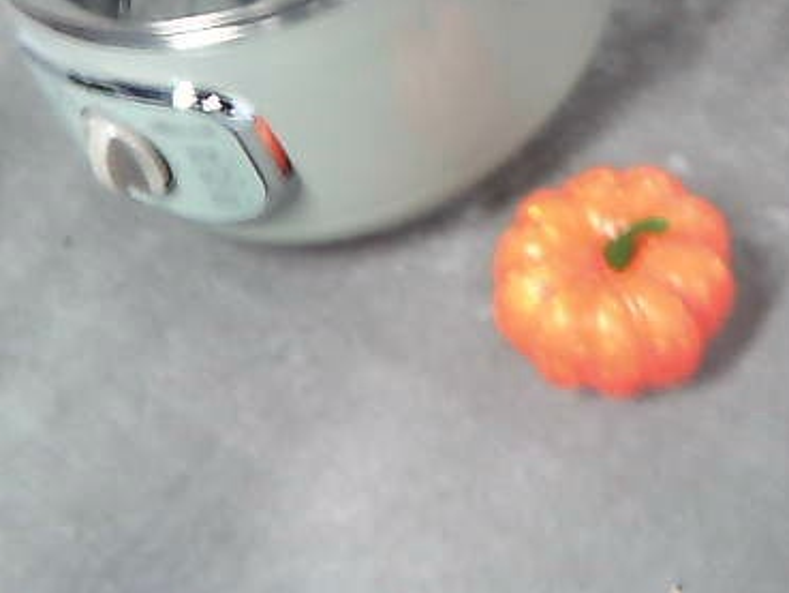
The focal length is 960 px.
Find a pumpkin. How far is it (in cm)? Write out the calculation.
Location: (616, 281)
Edge pixels: (495, 288), (734, 276)
Apparent size = sqrt((734 - 495)^2 + (288 - 276)^2) = 239 px
Real size ≈ 8.0 cm
Depth = focal length * real size / apparent size = 960 * 8.0 / 239 = 32.1 cm
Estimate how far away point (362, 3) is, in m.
0.299
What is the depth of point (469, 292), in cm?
40.3
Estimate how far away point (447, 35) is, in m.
0.321
